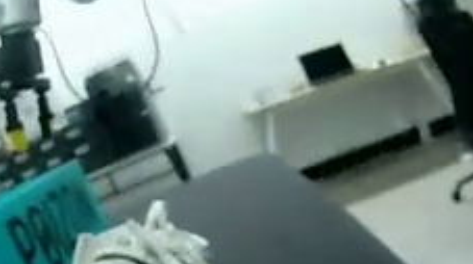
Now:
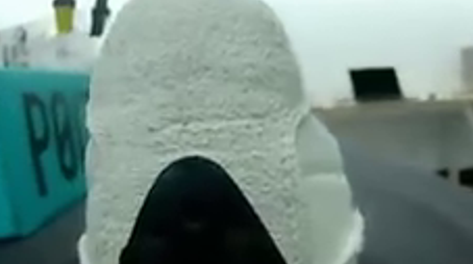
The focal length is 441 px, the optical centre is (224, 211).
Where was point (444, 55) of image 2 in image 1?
[387, 17]
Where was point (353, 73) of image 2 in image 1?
[303, 59]
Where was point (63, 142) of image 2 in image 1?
[46, 243]
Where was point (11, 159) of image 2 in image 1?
out of view
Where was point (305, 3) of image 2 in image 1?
[241, 3]
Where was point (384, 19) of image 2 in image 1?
out of view
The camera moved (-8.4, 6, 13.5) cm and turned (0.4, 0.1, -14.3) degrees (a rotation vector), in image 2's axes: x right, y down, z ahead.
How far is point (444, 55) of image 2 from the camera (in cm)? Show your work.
In image 1: (387, 17)
Lens distortion: too large to triangulate
Depth ≈ 292.1 cm
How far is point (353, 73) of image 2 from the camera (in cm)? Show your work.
In image 1: (303, 59)
Lens distortion: too large to triangulate
Depth ≈ 277.9 cm
